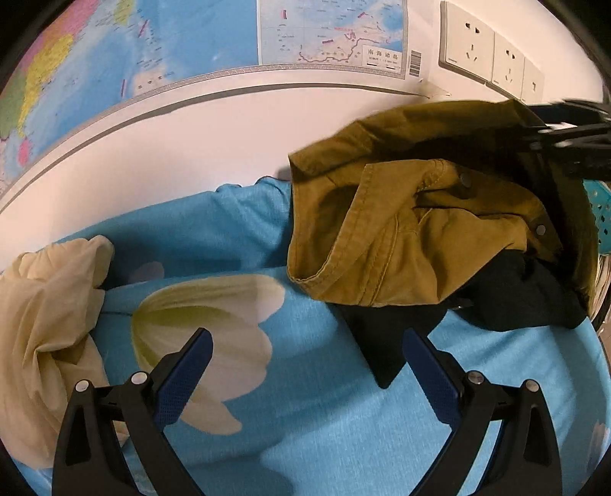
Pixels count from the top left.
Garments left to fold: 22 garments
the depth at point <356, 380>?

Roughly 132 mm

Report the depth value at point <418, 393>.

Roughly 121 mm

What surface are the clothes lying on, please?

A blue floral sheet

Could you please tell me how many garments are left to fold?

There are 22 garments left to fold.

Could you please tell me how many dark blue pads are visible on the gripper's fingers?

There are two dark blue pads on the gripper's fingers.

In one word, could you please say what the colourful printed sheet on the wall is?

Map

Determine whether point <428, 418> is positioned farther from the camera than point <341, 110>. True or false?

False

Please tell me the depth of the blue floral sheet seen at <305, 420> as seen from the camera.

Roughly 114 mm

